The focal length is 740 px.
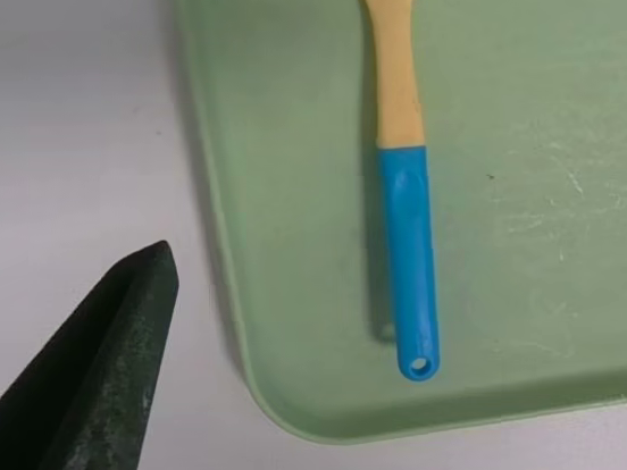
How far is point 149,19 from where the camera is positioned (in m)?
0.223

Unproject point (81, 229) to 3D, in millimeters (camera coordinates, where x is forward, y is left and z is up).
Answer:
(242, 73, 1)

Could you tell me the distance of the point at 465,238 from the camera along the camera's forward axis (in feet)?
0.804

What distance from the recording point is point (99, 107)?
0.230 meters

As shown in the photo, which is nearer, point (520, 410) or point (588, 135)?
point (588, 135)

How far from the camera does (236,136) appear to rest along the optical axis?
0.232m

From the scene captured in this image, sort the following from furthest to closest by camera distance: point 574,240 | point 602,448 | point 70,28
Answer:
point 602,448 → point 574,240 → point 70,28

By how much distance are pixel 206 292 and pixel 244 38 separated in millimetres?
83

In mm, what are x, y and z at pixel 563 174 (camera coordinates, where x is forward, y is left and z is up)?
(239, -83, 20)

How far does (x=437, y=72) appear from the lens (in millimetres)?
228

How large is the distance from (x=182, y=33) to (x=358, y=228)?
0.262 feet

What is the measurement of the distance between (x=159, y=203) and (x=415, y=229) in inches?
3.21

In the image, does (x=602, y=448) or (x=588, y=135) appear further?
(x=602, y=448)

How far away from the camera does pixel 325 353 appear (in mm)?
256

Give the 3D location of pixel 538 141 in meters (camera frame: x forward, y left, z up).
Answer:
(0.235, -0.074, 0.030)

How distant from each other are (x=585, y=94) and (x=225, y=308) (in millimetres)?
138

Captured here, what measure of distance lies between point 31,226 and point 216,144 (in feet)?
0.213

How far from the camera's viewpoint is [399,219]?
22.6 centimetres

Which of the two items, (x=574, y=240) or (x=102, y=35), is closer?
(x=102, y=35)

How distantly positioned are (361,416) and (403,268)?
65 millimetres

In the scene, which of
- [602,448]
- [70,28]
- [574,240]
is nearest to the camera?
[70,28]

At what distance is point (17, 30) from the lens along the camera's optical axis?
0.223 meters

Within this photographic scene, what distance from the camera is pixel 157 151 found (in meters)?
0.235
